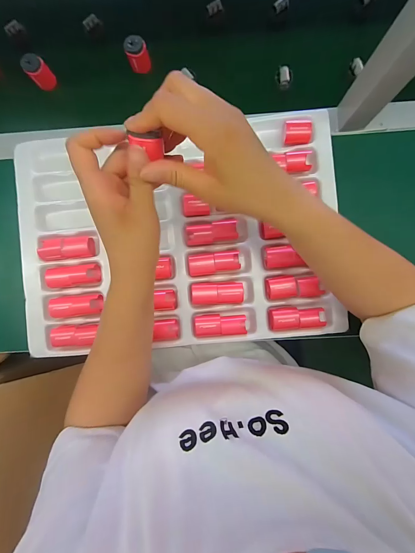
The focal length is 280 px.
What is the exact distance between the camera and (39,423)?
1.464ft

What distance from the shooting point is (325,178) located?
40.4 centimetres

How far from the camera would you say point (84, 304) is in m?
0.401

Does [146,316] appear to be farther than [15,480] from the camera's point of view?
No

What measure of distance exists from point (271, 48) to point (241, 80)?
0.073 m

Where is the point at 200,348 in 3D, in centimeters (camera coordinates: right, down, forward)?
(-1.0, 11.0, 43.6)

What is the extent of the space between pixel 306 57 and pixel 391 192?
0.313m

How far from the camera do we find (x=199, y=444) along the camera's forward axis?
8.97 inches

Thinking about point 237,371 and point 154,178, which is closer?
point 154,178

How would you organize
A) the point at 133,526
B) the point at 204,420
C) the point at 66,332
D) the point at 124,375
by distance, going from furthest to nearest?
1. the point at 66,332
2. the point at 124,375
3. the point at 204,420
4. the point at 133,526

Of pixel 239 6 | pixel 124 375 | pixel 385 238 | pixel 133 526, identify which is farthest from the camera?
pixel 385 238

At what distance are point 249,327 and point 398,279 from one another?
0.195 metres

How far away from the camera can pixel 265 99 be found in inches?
22.22

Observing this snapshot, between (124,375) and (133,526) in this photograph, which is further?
(124,375)

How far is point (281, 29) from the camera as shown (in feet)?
1.665

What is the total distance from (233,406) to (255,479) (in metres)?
0.058

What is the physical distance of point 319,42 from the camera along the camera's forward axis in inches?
19.11

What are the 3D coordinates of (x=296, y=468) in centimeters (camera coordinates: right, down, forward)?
(6.6, 14.3, 21.3)

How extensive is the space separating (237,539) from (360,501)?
85 mm

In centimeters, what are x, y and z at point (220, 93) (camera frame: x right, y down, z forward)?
(2.7, -37.6, 58.5)

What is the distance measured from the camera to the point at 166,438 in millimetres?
235

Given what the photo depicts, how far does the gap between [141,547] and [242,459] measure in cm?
8.5

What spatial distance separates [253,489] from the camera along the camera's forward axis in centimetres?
20.3
